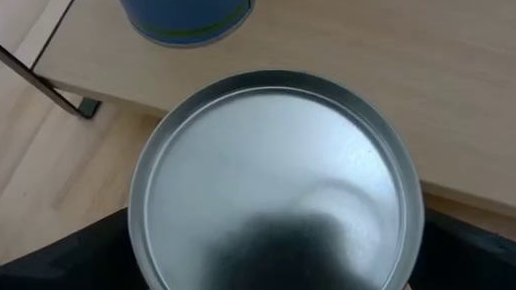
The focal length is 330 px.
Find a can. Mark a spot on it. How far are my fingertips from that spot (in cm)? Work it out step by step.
Where the fingertips would meet: pixel (283, 213), depth ≈ 11.0 cm
Can: pixel (185, 8), depth ≈ 13.8 cm
Forward = object depth − fingertip depth = 13.8 − 11.0 = 2.8 cm
Right of the fingertips ≈ -3.9 cm
Down from the fingertips ≈ -8.2 cm
Total distance = √(forward² + right² + down²) = √(2.8² + (-3.9)² + (-8.2)²) = 9.5 cm
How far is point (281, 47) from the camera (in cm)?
16.0
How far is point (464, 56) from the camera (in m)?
0.16
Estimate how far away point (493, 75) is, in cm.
15.2
